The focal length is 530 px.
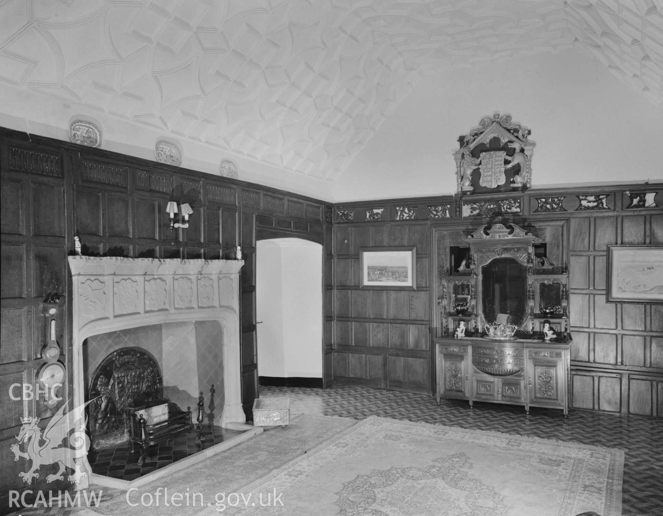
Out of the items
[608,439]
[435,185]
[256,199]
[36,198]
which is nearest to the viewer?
[36,198]

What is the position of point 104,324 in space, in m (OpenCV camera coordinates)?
(-2.31, 0.67, 5.35)

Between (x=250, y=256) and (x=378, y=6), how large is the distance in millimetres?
3773

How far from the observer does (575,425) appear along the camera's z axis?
734 cm

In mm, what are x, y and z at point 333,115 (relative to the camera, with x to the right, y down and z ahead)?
(36, -2265, 8367)

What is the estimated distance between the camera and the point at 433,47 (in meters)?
8.00

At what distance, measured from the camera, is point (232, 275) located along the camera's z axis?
7.25 meters

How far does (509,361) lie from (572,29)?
4.82 metres

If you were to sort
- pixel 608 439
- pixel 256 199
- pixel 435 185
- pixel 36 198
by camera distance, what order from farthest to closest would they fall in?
pixel 435 185 → pixel 256 199 → pixel 608 439 → pixel 36 198

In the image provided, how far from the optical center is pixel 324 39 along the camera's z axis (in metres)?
6.64

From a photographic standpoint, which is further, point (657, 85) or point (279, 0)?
point (657, 85)

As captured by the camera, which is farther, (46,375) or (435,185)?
(435,185)

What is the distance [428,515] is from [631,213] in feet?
18.8

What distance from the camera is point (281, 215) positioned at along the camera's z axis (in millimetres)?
8453

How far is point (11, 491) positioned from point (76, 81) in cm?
372

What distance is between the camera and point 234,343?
733 centimetres

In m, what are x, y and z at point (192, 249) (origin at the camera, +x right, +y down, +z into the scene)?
(-1.76, -0.11, 6.65)

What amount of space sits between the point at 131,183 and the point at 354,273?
200 inches

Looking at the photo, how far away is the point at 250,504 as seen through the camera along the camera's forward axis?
477 centimetres

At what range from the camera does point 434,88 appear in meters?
9.27

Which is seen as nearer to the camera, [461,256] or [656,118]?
[656,118]

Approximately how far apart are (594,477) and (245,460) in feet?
12.0

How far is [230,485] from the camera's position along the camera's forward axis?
5184 mm
